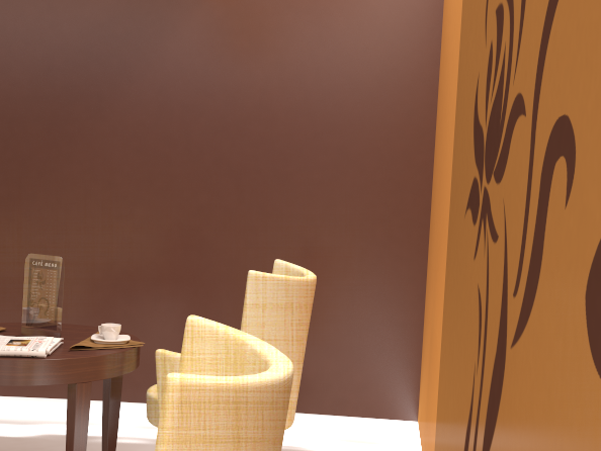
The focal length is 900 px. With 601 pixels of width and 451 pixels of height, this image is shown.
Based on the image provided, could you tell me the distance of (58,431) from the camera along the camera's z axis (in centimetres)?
480

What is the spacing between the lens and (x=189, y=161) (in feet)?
16.5

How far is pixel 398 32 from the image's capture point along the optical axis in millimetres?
4939

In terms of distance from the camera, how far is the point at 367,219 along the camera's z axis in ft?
16.3

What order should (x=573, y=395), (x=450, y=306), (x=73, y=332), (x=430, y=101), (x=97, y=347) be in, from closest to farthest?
(x=573, y=395) → (x=450, y=306) → (x=97, y=347) → (x=73, y=332) → (x=430, y=101)

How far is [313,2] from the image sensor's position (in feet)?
16.3

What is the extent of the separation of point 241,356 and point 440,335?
1.69 metres

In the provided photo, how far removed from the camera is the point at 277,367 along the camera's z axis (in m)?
1.71

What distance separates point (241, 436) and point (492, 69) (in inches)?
45.4

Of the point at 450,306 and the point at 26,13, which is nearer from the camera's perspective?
the point at 450,306

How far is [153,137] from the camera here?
5.05m

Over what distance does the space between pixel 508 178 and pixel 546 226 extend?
0.47m

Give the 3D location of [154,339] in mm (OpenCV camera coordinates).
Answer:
(-817, 637, 5079)

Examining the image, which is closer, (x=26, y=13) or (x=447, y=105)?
(x=447, y=105)

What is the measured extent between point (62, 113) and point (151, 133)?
1.65ft

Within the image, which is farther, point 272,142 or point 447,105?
point 272,142

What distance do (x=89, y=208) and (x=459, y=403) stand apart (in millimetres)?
3071

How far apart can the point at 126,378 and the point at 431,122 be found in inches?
87.5

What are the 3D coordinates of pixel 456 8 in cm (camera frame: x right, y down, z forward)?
(66, -91, 374)

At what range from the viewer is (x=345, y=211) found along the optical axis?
4993mm

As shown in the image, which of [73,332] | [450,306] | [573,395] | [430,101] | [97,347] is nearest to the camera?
[573,395]

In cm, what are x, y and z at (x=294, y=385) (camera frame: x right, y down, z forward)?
(-2, 66, 371)

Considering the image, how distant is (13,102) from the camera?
16.5ft
